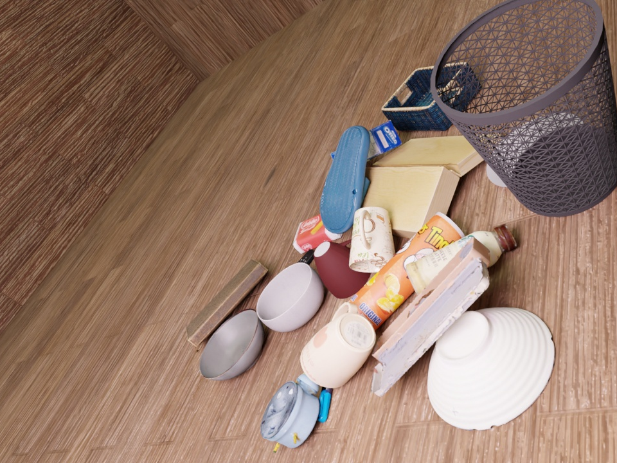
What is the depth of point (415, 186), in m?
1.066
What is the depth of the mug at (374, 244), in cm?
99.4
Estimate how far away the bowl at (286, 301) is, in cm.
108.0
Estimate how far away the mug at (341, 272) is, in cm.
105.4
